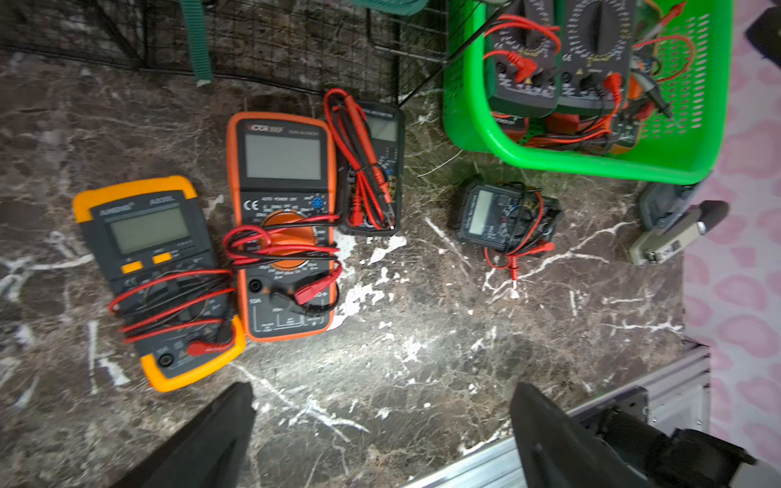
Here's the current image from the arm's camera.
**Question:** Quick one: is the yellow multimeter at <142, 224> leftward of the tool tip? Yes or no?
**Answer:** Yes.

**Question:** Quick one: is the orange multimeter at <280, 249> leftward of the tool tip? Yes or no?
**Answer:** Yes.

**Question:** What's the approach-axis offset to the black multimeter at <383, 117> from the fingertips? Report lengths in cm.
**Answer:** 21.7 centimetres.

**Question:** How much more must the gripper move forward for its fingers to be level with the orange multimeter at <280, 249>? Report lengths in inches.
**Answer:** 4.9 inches.

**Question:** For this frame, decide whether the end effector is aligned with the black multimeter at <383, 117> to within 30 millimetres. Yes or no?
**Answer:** No.

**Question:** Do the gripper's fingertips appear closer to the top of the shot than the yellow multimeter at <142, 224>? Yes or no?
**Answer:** No.

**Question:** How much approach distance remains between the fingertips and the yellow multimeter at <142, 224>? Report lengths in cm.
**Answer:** 11.5 centimetres.

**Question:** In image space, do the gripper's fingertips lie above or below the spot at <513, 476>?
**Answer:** Above.

